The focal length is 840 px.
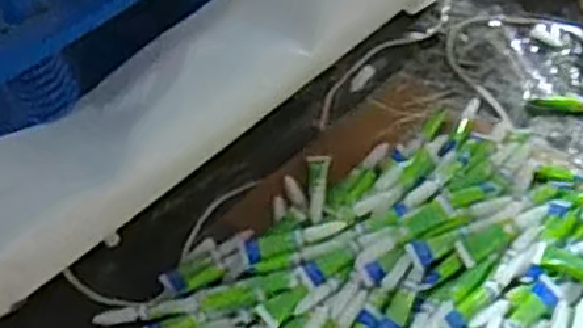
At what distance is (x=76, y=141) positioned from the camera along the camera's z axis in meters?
0.557

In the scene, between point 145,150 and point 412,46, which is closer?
point 145,150

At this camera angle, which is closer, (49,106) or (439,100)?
(49,106)

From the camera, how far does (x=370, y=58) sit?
0.821 metres

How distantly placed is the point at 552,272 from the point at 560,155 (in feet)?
0.422

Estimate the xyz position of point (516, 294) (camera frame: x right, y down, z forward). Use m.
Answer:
(0.158, 0.091, 0.610)

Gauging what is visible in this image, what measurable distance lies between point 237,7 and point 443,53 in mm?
284

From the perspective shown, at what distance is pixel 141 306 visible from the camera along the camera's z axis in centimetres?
64.0

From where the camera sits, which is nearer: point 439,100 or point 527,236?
point 527,236

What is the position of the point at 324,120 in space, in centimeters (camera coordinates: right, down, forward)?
(3.0, -4.0, 76.8)

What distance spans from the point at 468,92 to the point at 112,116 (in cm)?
35.3

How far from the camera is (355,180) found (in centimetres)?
69.3

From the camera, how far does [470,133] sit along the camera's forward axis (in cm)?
73.1

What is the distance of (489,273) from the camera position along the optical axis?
0.618m

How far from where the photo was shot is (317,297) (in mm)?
627

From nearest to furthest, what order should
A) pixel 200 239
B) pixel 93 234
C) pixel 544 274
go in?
1. pixel 93 234
2. pixel 544 274
3. pixel 200 239

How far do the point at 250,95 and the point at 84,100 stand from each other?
115 mm

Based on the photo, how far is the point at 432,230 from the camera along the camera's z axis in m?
0.635

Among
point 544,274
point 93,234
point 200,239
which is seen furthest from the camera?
point 200,239

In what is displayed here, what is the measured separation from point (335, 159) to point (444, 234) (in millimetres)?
135

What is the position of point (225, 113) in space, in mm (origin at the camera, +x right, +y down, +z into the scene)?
(-46, -35, 585)

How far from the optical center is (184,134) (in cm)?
57.5
